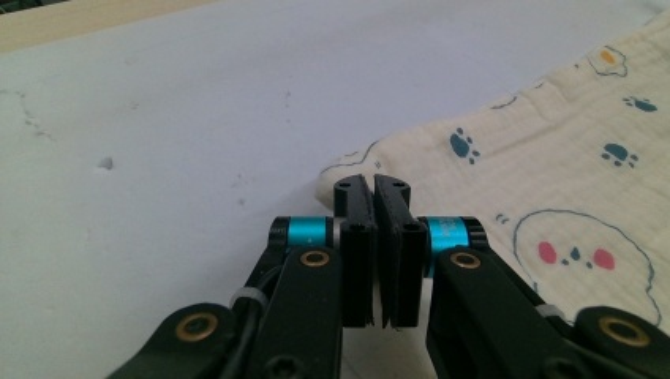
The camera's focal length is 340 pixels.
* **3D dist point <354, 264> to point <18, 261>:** 12 centimetres
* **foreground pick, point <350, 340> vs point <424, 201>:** point <350, 340>
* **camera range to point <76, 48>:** 18 centimetres
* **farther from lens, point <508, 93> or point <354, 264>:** point <508, 93>
